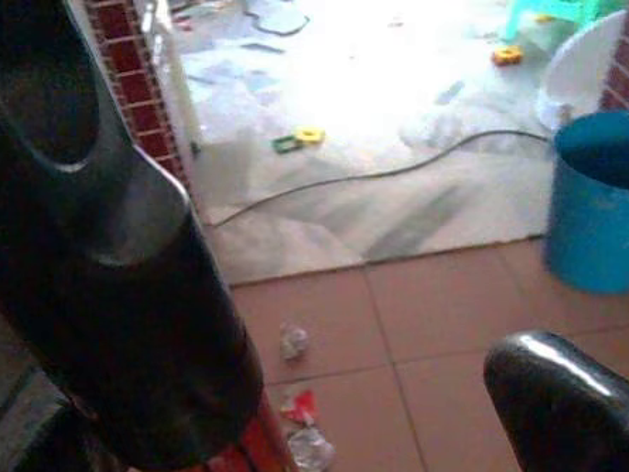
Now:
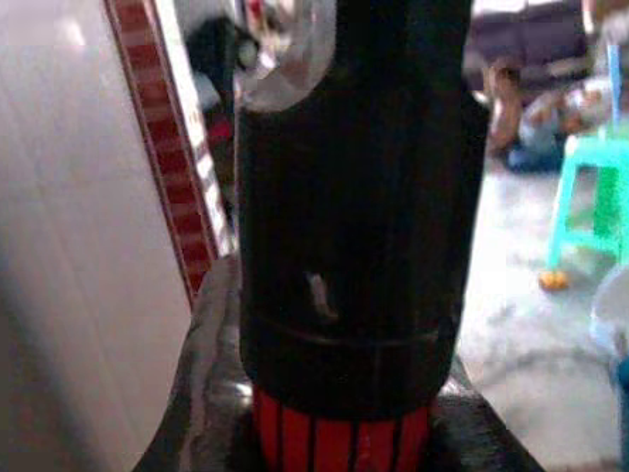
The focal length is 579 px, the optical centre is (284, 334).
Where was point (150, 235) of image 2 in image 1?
out of view
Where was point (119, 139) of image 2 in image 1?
out of view
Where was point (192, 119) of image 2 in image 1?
out of view
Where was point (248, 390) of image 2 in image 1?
moved
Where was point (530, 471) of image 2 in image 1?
on the gripper
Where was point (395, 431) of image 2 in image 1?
on the gripper
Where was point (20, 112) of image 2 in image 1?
out of view
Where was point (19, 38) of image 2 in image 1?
out of view
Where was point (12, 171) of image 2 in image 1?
out of view
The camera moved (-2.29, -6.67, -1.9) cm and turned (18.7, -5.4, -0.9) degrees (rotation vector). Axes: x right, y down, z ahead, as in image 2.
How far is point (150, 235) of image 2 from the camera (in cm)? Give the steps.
In image 1: out of view, so can't triangulate
Depth ≈ 93.6 cm
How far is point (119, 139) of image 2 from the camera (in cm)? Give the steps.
In image 1: out of view, so can't triangulate
Depth ≈ 87.3 cm
